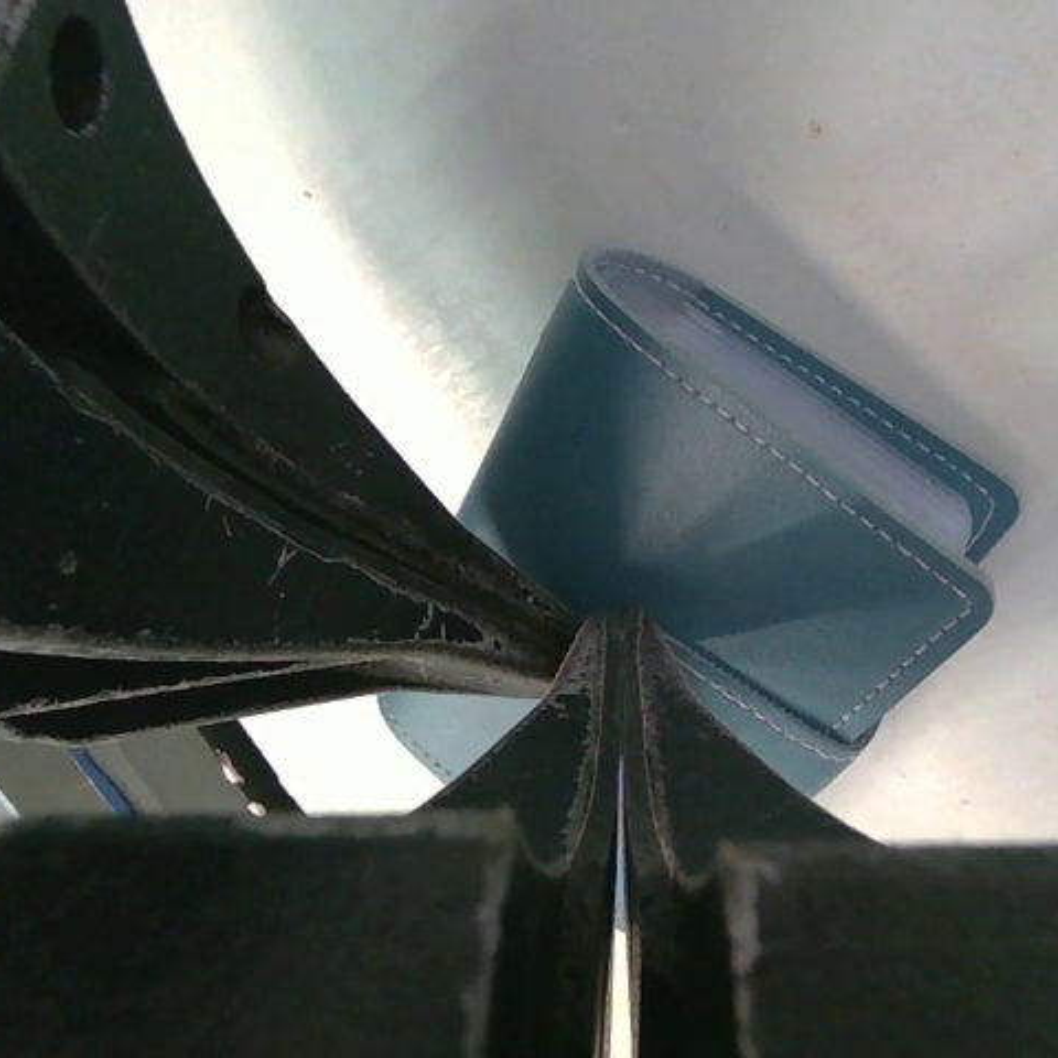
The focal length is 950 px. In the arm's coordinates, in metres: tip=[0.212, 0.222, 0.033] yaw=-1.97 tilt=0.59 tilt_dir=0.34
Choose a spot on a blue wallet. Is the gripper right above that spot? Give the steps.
Blue wallet: at (710, 490)
Going straight down, the gripper lands at: (681, 563)
Gap right in the image ≈ 0.013 m
Gap up in the image ≈ 0.026 m
Image right, in the arm's axes = (cos(yaw), sin(yaw)) = (cos(-1.97), sin(-1.97)) = (-0.389, -0.921)
Image up, in the arm's axes = (-sin(yaw), cos(yaw)) = (0.921, -0.389)
Move = gap right × image right + gap up × image up = 0.013 × (-0.389, -0.921) + 0.026 × (0.921, -0.389) = (0.019, -0.022) m
New position = tip + move = (0.212, 0.222) + (0.019, -0.022) = (0.231, 0.200) m
Length of the move = √(0.019² + (-0.022)²) = 0.029 m
Lined up (within 0.02 m)? 0.029 ≥ 0.02, so no
